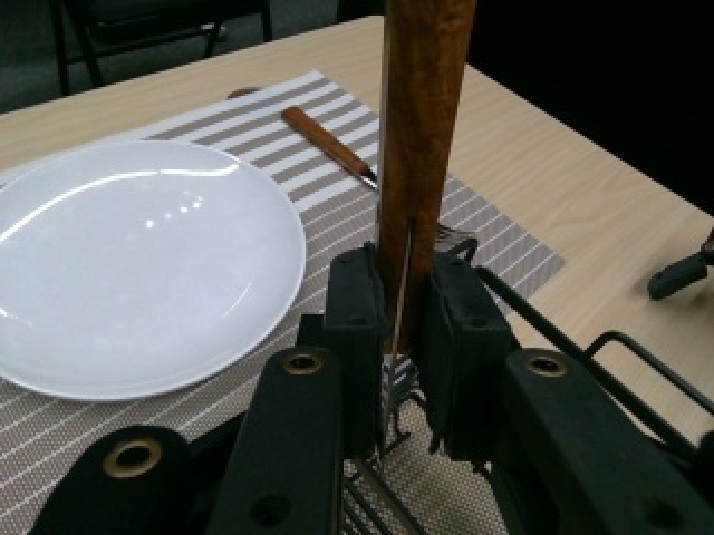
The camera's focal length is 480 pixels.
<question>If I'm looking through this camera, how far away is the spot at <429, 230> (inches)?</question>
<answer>The camera is 3.4 in from the spot at <429, 230>.</answer>
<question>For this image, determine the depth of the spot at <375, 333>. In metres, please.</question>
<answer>Somewhere near 0.077 m.</answer>
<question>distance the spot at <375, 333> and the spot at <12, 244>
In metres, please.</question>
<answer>Close to 0.301 m.</answer>
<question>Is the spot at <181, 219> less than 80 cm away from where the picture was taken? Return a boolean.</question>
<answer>True</answer>
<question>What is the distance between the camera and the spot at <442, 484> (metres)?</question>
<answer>0.245 m, roughly.</answer>
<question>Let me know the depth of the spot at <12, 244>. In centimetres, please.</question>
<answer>Depth: 28.9 cm.</answer>
